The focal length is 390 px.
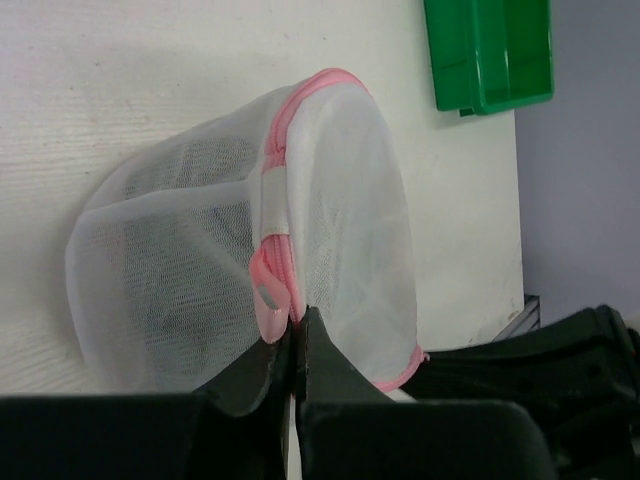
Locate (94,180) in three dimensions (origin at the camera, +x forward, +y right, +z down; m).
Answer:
(0.224, -0.135, -0.036)

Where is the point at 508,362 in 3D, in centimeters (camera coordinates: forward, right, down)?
(21.5, 10.1, 6.6)

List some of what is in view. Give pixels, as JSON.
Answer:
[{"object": "mesh", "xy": [170, 319]}]

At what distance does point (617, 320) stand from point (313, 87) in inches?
7.69

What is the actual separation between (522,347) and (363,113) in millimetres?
154

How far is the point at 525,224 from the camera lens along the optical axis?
0.710 meters

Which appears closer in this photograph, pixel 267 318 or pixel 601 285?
pixel 267 318

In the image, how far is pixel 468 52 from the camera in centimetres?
41.0

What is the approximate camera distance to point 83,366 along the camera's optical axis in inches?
8.87

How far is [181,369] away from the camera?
0.179m

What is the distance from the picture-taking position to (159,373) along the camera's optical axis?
18.7cm

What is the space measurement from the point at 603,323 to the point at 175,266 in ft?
0.708

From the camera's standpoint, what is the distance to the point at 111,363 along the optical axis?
0.674 ft

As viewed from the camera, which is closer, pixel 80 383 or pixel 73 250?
pixel 73 250

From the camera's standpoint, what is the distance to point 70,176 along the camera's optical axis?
21.6cm

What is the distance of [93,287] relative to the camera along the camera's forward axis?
202 mm

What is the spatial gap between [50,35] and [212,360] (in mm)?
194
